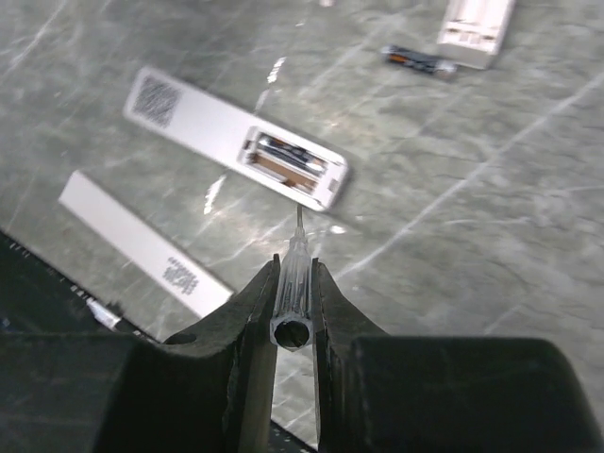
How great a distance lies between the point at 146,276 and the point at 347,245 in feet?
0.48

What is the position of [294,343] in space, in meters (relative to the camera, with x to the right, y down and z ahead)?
(-0.004, 0.037, 0.113)

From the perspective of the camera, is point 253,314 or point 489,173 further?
point 489,173

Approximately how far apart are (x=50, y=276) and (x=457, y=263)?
0.29 m

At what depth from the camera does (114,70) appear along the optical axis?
26.5 centimetres

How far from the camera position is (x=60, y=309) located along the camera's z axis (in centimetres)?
28.1

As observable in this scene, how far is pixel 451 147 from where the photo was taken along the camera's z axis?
0.22 meters

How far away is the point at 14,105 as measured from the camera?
28.5cm

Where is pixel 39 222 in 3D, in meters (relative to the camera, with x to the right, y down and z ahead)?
(-0.209, -0.002, 0.284)

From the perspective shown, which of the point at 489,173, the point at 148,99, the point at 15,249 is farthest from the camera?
the point at 15,249

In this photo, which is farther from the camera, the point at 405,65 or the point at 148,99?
the point at 148,99

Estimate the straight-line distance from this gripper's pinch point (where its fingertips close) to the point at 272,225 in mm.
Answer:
97

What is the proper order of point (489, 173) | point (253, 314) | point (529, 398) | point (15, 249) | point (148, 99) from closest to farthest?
point (529, 398), point (253, 314), point (489, 173), point (148, 99), point (15, 249)

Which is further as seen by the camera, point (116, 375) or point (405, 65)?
point (405, 65)

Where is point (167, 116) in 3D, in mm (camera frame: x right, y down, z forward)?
(-96, -73, 251)

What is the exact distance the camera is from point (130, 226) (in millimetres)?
263

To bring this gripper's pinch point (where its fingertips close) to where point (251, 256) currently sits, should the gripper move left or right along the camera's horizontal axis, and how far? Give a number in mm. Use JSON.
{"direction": "left", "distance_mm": 33}

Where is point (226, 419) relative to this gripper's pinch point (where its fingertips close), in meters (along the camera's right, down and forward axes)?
(-0.009, 0.015, -0.086)

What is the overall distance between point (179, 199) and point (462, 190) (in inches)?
7.25

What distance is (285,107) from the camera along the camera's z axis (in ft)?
0.78

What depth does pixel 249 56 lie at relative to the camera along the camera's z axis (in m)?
0.24

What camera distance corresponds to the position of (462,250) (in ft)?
0.72

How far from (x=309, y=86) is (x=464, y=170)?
0.11m

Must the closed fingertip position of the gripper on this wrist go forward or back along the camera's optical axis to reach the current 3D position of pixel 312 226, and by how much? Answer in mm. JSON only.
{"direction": "forward", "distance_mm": 88}

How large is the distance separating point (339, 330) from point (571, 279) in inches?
7.46

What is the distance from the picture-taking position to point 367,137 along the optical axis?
0.747ft

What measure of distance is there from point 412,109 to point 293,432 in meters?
0.22
